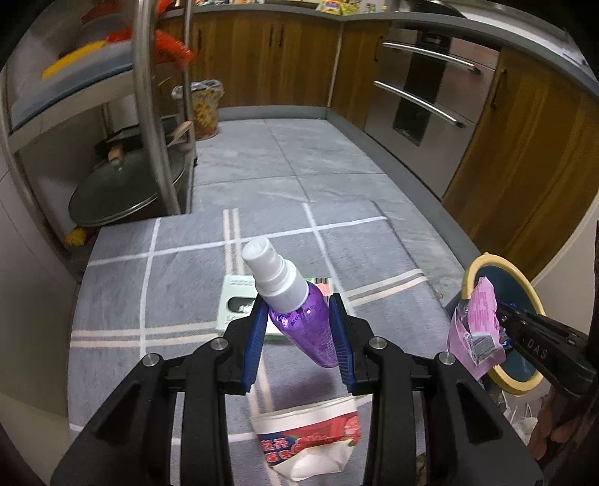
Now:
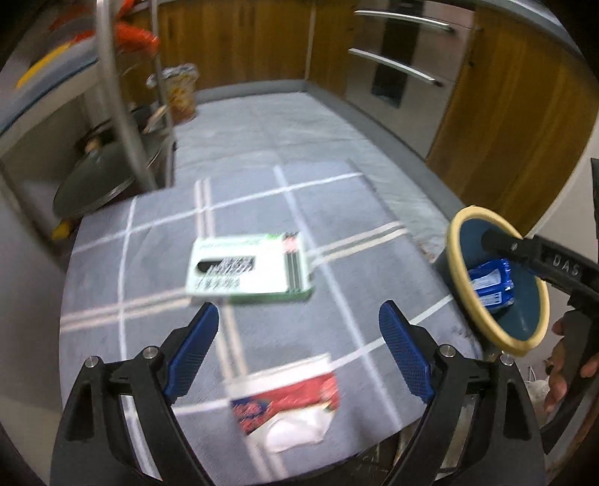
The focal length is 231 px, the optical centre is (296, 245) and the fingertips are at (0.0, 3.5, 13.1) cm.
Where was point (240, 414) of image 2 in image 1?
[267, 448]
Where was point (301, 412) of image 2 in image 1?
[325, 448]
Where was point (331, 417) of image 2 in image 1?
[352, 451]
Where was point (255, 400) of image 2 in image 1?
[282, 436]
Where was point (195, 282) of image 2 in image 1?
[225, 318]
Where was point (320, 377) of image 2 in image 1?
[344, 416]
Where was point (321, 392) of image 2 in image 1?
[344, 430]
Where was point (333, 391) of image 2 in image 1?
[355, 429]
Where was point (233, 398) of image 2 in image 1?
[259, 433]
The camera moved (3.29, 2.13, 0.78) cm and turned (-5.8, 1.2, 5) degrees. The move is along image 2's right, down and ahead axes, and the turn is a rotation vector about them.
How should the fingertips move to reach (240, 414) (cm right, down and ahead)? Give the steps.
Same point in image 1: (267, 448)
Lens distortion: too large to triangulate
Depth by eye ≈ 14.7 cm
Right of the camera ≈ -4.6 cm
Down from the camera ≈ 13.9 cm
Offset = (right, down, depth) - fingertips = (-4.6, 13.9, 14.7) - (0.0, 3.5, 13.1) = (-4.6, 10.4, 1.6) cm
Between the fingers? no
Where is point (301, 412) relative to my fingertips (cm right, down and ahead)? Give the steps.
Same point in image 1: (325, 448)
Lens distortion: too large to triangulate
Depth by eye ≈ 14.1 cm
Right of the camera ≈ 0.3 cm
Down from the camera ≈ 12.7 cm
Offset = (right, down, depth) - fingertips = (0.3, 12.7, 14.1) - (0.0, 3.5, 13.1) = (0.3, 9.2, 1.0) cm
Between the fingers? no
